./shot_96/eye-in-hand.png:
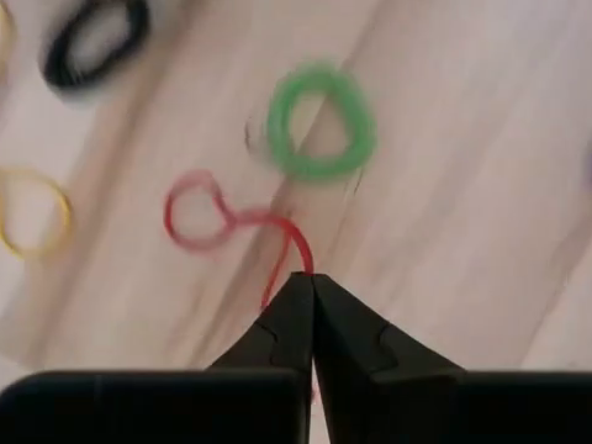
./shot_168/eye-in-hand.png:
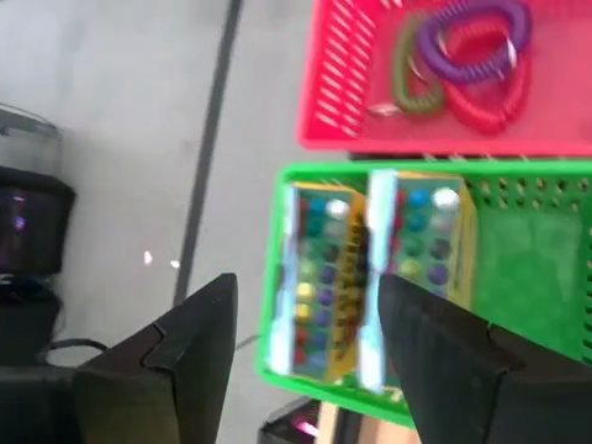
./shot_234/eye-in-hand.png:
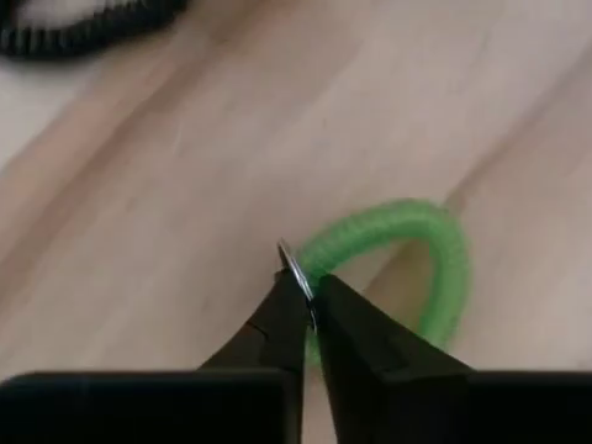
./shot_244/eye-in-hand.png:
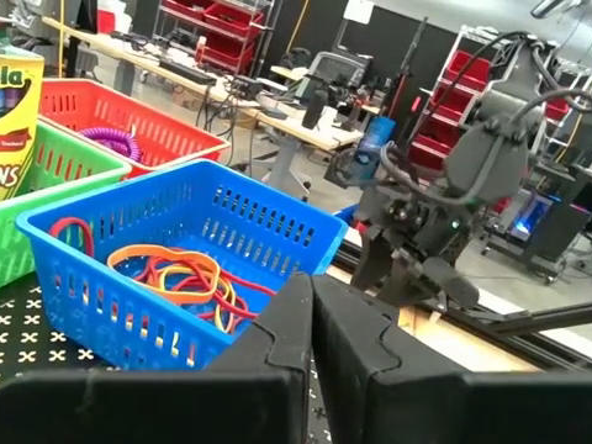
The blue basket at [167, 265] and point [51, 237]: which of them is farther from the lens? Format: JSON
{"answer": "blue basket at [167, 265]"}
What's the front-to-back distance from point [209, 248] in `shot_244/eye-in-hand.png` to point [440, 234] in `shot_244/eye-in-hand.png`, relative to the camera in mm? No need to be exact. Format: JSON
{"answer_mm": 99}
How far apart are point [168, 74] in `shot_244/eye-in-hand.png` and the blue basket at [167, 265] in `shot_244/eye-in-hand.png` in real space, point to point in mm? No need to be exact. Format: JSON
{"answer_mm": 1964}
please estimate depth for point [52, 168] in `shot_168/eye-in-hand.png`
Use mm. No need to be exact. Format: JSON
{"answer_mm": 2168}
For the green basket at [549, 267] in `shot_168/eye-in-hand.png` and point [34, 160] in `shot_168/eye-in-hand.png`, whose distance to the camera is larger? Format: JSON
{"answer": "point [34, 160] in `shot_168/eye-in-hand.png`"}
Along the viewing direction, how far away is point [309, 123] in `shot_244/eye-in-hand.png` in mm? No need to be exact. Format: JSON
{"answer_mm": 1909}
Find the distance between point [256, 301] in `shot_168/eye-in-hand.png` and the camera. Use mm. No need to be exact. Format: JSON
{"answer_mm": 1419}
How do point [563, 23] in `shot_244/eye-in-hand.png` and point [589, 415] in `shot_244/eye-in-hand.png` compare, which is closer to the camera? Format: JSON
{"answer": "point [589, 415] in `shot_244/eye-in-hand.png`"}
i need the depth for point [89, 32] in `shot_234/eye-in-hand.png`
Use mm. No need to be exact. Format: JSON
{"answer_mm": 96}
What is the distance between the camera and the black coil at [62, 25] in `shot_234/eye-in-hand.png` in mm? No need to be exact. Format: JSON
{"answer_mm": 98}
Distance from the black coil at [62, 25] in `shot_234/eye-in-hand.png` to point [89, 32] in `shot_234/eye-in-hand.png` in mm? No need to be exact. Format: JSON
{"answer_mm": 8}
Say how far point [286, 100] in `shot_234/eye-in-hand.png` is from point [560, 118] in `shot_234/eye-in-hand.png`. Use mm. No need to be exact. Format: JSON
{"answer_mm": 84}
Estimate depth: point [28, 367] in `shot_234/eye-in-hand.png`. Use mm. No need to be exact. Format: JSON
{"answer_mm": 99}
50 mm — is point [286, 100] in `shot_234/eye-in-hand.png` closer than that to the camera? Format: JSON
{"answer": false}
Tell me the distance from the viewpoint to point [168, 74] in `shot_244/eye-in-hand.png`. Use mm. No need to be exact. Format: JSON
{"answer_mm": 1956}
